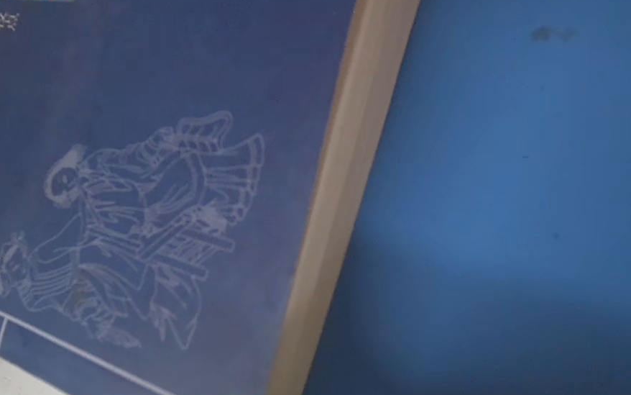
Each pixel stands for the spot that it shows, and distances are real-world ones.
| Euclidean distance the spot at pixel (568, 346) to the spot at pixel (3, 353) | 4.9 inches |
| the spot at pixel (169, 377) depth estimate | 3.6 inches |
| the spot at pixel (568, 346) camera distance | 4.1 inches |
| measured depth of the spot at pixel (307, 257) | 3.5 inches |
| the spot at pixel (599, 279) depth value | 4.2 inches |
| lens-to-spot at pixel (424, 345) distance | 4.3 inches |
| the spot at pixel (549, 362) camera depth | 4.1 inches |
